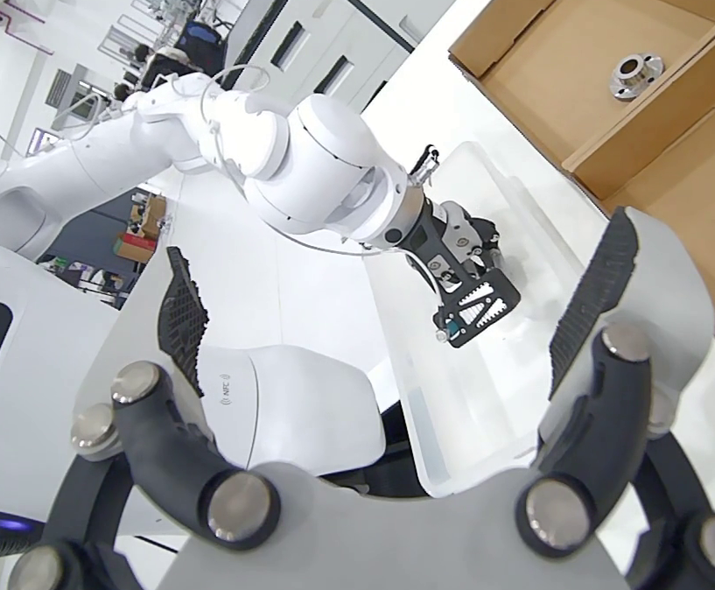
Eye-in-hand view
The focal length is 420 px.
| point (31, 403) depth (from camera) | 15.1 in |
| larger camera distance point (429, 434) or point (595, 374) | point (429, 434) |
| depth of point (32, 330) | 16.2 in |
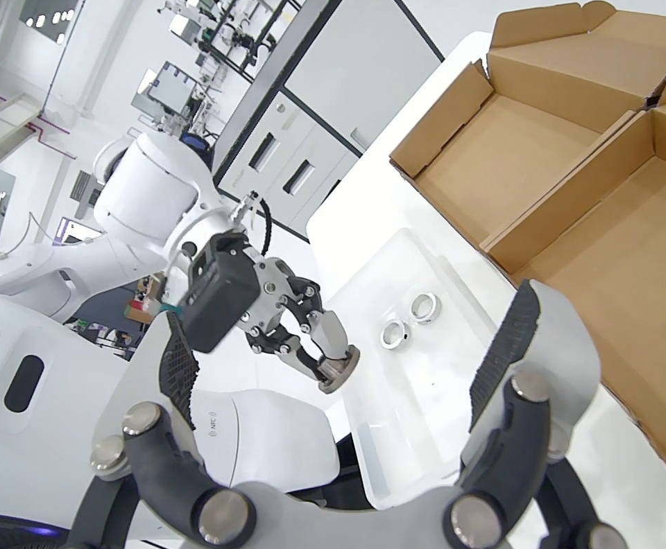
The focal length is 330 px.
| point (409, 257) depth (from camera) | 19.6 in |
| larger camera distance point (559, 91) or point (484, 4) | point (484, 4) |
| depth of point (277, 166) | 43.7 in |
